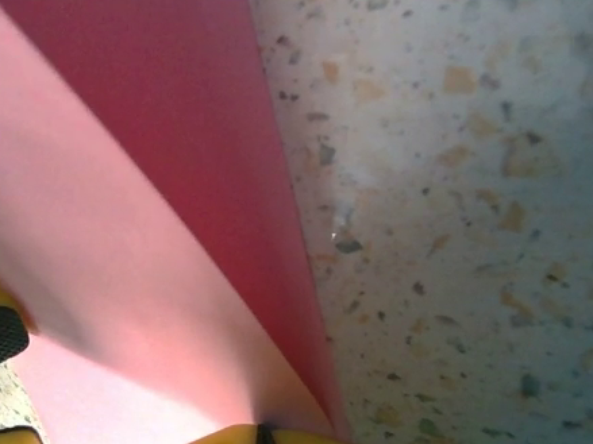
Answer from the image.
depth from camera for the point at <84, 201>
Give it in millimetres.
about 86 millimetres

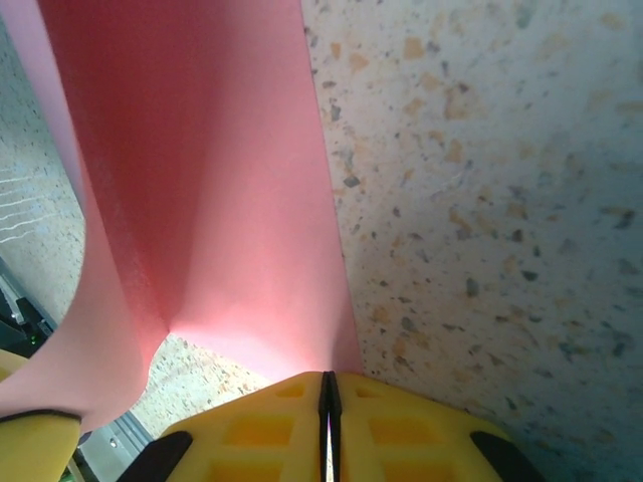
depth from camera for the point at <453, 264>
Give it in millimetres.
about 61 millimetres

